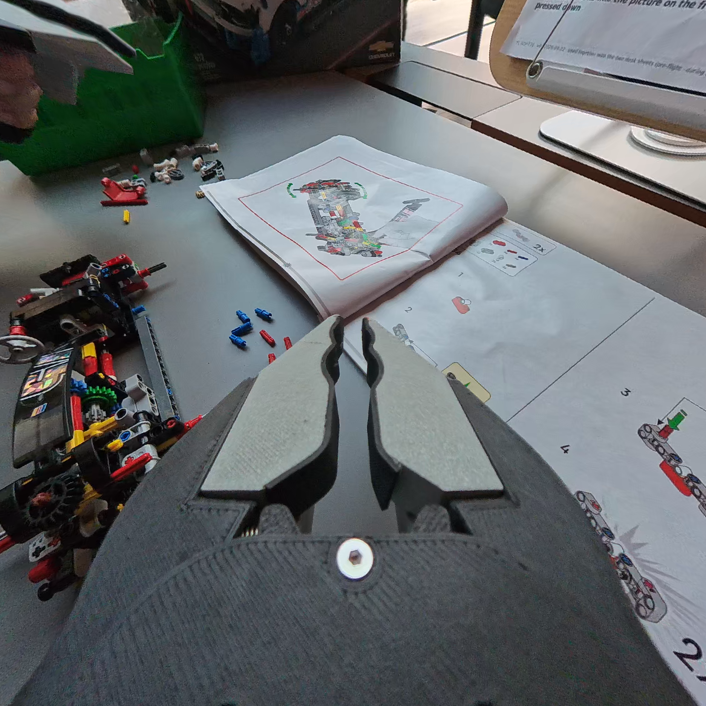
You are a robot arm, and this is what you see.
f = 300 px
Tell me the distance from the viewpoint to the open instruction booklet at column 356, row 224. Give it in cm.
27.5 cm

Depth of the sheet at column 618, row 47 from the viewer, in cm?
23.0 cm

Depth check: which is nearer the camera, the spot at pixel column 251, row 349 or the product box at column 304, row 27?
the spot at pixel column 251, row 349

